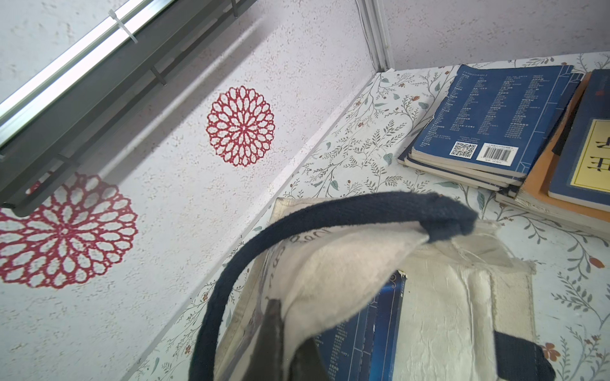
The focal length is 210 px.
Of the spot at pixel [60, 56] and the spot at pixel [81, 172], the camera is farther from the spot at pixel [81, 172].
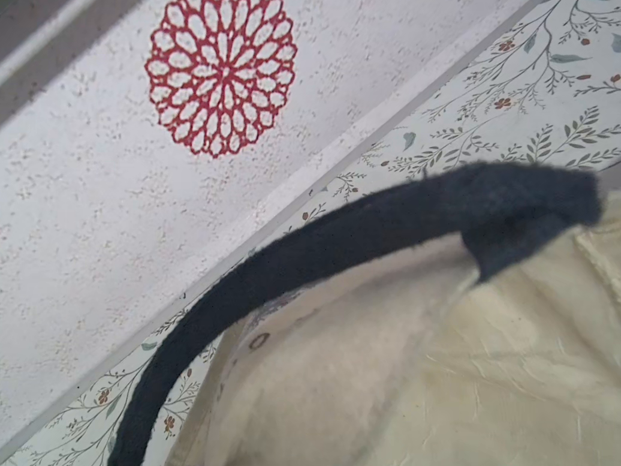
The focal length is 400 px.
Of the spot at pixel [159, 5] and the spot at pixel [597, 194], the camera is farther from the spot at pixel [159, 5].
